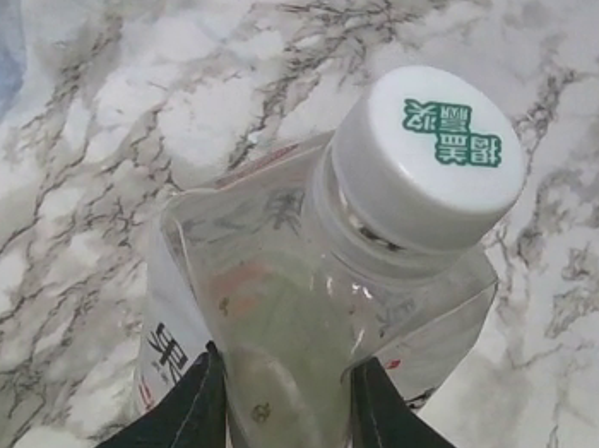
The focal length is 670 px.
[request] Measure how much further back point [526, 82] is relative to point [67, 445]. (Unit: inches)
[reply] ~6.9 in.
[request] distance camera point [21, 86]
(Unit: inches)
[reply] ~13.4 in.
[request] Would you say point [100, 358] sits under 8 in away from the camera? True or false?
[reply] False.
[request] Can you tell if point [101, 163] is closer to the camera than point [296, 171]? True or false?
[reply] False.
